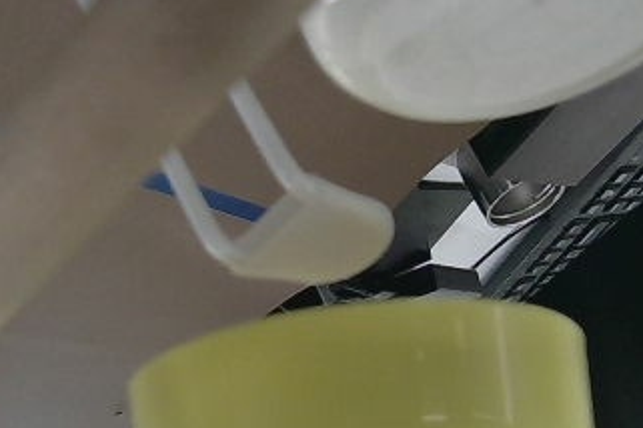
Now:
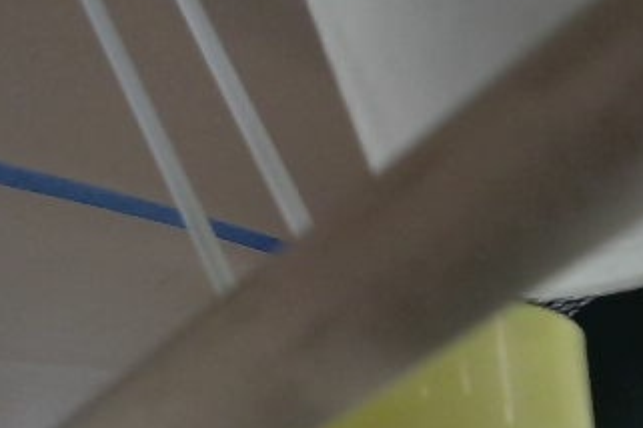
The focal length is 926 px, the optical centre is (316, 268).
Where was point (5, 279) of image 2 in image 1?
out of view
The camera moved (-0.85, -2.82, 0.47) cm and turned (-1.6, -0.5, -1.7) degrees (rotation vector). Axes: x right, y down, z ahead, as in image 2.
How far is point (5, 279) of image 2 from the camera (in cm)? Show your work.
Same point in image 1: out of view, so can't triangulate
Estimated depth ≈ 35.7 cm
